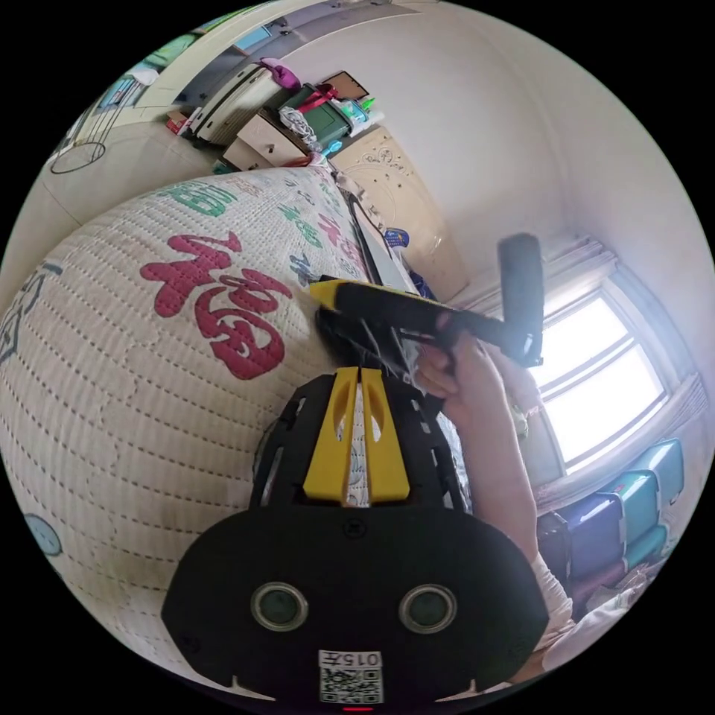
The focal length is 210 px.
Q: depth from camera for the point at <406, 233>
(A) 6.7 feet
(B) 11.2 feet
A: A
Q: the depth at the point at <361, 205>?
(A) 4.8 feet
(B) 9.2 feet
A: A
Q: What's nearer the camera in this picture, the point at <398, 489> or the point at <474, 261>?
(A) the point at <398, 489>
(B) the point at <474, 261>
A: A
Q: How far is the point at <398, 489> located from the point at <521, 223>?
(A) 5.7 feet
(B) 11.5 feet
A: B
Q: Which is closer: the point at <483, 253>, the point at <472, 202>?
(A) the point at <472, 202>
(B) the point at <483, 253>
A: A
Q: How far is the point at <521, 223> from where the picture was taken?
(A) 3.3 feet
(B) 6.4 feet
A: B
